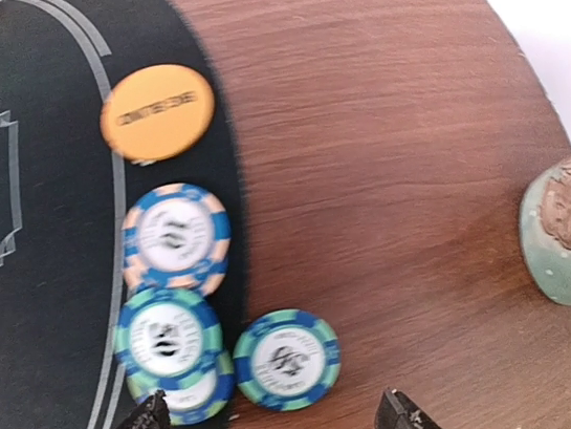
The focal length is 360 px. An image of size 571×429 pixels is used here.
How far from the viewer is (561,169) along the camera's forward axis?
0.135 meters

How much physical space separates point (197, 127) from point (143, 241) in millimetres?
53

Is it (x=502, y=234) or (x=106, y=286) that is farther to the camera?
(x=502, y=234)

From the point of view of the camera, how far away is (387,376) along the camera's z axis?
0.435 ft

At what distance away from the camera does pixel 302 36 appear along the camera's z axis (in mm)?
171

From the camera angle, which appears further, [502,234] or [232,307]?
[502,234]

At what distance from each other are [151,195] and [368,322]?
10.0cm

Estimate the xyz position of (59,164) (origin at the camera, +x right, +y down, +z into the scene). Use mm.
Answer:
(-103, -24, 138)

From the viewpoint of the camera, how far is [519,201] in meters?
0.160

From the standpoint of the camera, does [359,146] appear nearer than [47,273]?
No

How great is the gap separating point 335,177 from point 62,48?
0.162 metres

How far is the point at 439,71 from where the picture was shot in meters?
0.175

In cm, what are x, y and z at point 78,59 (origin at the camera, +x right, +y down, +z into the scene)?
(-10.8, -8.3, 15.3)

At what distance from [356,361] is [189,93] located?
134 millimetres

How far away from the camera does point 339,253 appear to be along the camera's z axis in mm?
144

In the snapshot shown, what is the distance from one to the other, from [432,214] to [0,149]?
213 millimetres

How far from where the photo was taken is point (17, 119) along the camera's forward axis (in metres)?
0.142

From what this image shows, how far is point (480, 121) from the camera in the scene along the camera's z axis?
17.0 centimetres

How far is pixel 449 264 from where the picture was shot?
0.148 meters

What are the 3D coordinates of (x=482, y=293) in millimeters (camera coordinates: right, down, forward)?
(92, 36, 146)

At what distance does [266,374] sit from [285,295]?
0.032 metres
